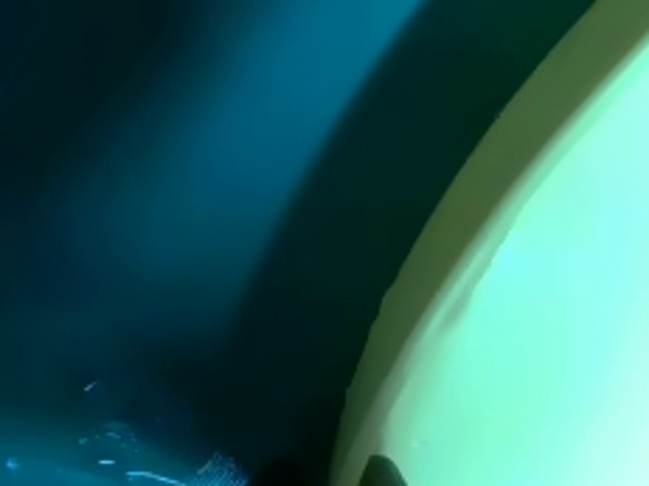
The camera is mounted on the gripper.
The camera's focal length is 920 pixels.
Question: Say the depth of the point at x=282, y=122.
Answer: 75 millimetres

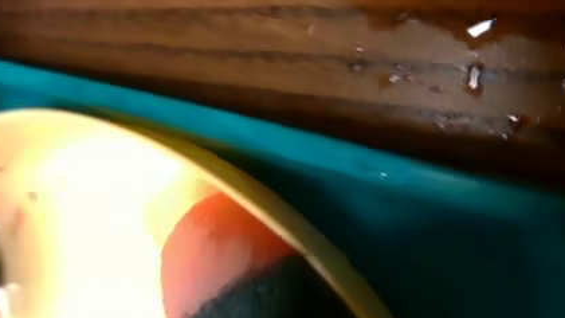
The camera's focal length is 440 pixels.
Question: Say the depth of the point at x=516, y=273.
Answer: 77 millimetres

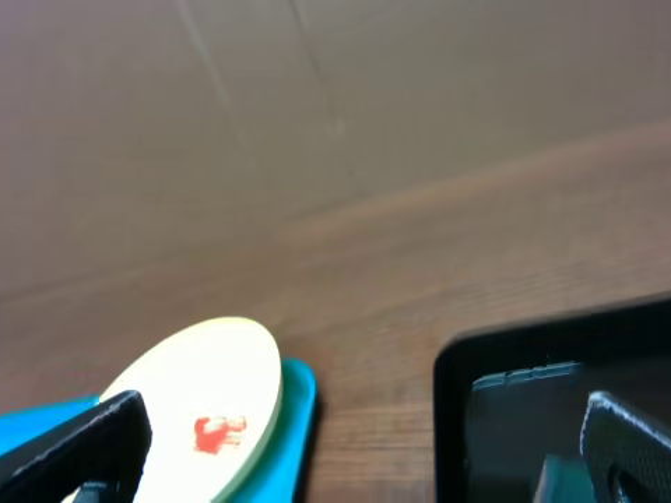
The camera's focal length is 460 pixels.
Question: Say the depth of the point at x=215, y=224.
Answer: 741 millimetres

